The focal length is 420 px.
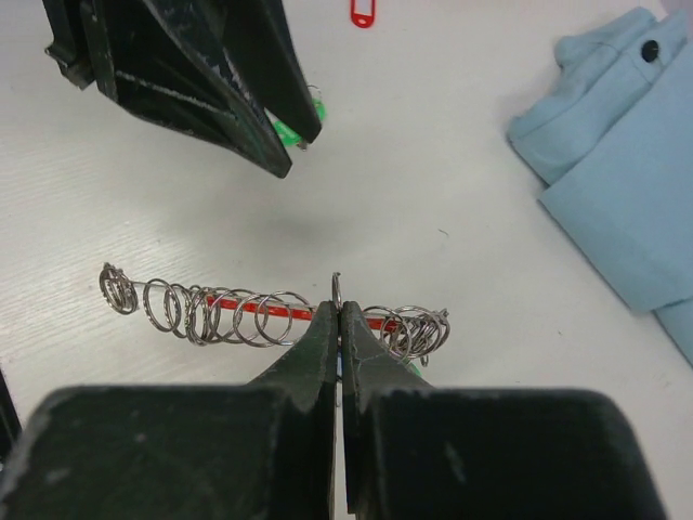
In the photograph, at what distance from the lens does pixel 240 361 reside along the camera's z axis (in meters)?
0.276

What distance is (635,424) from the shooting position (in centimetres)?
33.7

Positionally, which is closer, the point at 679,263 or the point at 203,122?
the point at 203,122

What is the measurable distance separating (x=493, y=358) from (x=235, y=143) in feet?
0.796

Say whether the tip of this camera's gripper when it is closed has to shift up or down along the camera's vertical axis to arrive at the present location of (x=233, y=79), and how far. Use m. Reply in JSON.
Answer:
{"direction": "up", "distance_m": 0.086}

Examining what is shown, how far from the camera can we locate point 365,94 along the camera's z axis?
348 mm

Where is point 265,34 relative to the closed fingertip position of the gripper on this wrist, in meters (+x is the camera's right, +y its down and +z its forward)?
(-0.031, -0.110, 0.023)

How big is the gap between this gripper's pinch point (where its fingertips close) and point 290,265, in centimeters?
15.5

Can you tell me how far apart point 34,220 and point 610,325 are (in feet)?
1.435

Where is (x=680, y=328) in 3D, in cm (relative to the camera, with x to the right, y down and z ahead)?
(27.7, 5.6, 34.6)

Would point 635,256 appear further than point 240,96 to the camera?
Yes

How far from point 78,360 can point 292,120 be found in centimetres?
19.4

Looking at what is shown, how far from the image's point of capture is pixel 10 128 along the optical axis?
0.276 m

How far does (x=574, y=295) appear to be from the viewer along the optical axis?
351mm

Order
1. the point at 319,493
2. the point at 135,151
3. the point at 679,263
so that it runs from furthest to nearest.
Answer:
1. the point at 679,263
2. the point at 135,151
3. the point at 319,493

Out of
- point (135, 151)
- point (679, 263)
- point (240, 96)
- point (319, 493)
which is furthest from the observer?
point (679, 263)

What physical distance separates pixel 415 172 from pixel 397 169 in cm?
1.5

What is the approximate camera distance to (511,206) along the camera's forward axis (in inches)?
14.06

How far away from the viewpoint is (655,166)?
0.344 m

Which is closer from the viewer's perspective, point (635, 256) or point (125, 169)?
point (125, 169)

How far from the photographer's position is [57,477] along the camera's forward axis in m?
0.030

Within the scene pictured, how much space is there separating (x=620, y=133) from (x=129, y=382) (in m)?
0.410

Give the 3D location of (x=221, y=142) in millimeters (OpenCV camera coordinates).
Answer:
(-57, -54, 193)

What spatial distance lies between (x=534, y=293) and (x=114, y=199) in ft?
1.055

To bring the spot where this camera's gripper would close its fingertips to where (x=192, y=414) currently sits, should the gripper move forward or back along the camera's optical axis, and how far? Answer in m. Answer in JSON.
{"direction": "back", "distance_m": 0.116}

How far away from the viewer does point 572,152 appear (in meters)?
0.336

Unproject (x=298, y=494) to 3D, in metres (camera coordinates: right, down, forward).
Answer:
(-0.006, 0.027, 0.049)
